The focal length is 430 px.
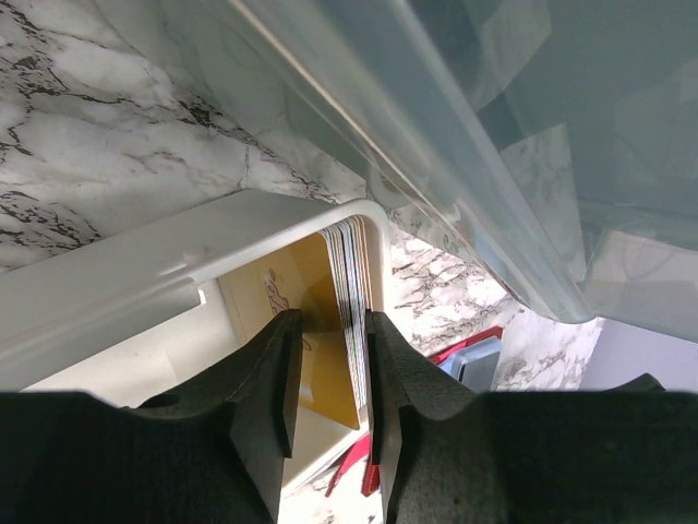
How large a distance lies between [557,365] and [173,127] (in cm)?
58.0

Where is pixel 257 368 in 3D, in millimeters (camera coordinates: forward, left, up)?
(93, 21, -22)

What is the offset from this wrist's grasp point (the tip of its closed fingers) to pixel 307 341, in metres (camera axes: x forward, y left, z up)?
(0.010, 0.010, -0.008)

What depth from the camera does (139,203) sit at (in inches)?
5.76

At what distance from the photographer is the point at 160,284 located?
4.02 inches

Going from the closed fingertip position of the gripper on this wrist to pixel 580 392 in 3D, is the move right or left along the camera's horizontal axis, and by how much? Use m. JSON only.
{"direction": "right", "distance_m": 0.025}

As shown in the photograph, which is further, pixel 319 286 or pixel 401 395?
pixel 319 286

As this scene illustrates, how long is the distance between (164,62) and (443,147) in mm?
116

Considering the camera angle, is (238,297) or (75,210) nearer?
(75,210)

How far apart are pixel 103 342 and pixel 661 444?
101 mm

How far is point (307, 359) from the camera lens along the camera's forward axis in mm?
164

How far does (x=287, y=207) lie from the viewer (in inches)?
5.50

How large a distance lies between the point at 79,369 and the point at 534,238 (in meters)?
0.149

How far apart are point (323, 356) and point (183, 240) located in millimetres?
64

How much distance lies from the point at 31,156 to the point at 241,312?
0.089 meters

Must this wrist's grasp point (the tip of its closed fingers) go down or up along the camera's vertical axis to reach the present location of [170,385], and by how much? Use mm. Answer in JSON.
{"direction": "down", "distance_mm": 29}

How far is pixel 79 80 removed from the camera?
0.408 feet

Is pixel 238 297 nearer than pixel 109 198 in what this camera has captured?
No

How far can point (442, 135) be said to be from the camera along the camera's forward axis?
0.060 metres

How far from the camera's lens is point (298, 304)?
0.498 feet

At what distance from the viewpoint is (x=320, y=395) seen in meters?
0.170

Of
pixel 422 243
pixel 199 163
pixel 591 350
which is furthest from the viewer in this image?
pixel 591 350

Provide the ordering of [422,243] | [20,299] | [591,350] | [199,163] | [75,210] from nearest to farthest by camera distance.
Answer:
1. [20,299]
2. [75,210]
3. [199,163]
4. [422,243]
5. [591,350]

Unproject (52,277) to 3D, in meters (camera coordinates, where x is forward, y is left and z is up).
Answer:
(0.115, 0.082, -0.003)

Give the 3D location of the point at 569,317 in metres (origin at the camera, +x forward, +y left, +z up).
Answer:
(0.127, -0.065, -0.015)

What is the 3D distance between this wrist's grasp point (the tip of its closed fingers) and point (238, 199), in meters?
0.057

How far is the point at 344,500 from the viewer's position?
11.94 inches
